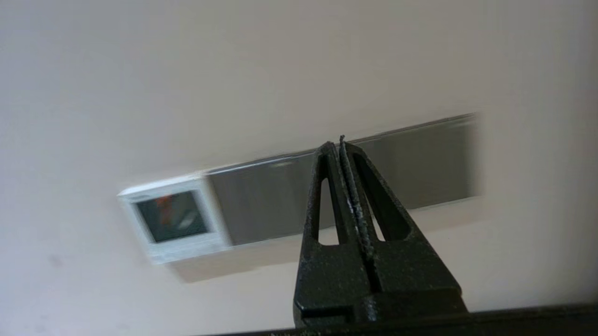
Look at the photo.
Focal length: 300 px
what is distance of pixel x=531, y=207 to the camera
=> ~30.0 centimeters
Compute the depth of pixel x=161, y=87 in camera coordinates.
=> ~24.7 centimeters
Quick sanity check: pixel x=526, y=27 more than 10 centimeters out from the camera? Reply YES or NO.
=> YES
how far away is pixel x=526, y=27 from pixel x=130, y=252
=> ~41.7 centimeters
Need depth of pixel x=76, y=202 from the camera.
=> ~29.0 centimeters
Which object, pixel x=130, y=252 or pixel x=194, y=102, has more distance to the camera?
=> pixel x=130, y=252
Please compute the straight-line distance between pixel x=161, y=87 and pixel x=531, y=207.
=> ~36.6 centimeters
